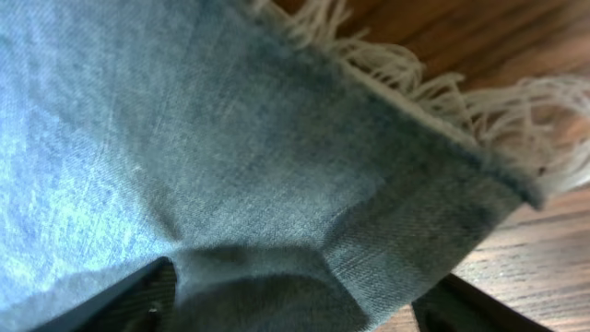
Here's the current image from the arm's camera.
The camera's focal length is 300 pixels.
The separation between the fingertips and the grey garment at pixel <201, 150> measures 1.9 inches.
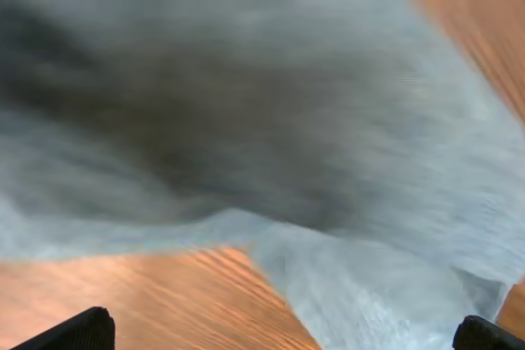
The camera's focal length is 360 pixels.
The separation between the fingertips and the grey garment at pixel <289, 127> measures 5.2 inches.
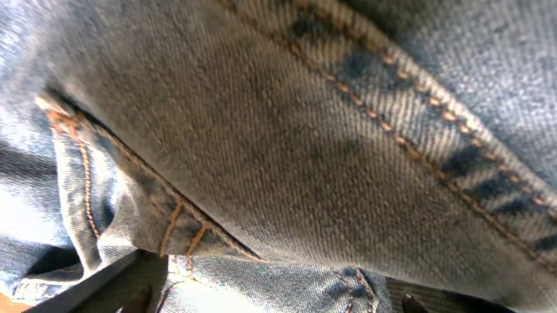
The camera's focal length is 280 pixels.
The separation between the fingertips and the jeans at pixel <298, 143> measures 2.2 inches.
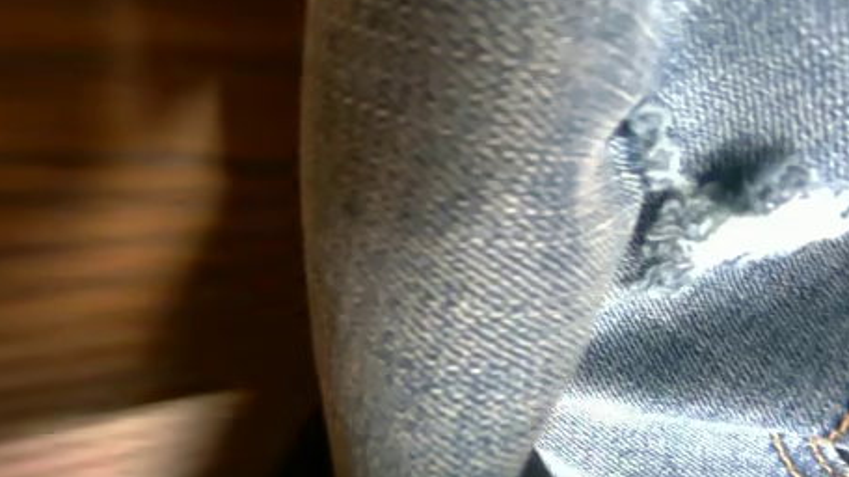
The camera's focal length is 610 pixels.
The separation between the fingertips and the jeans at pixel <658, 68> measures 2.5 inches.
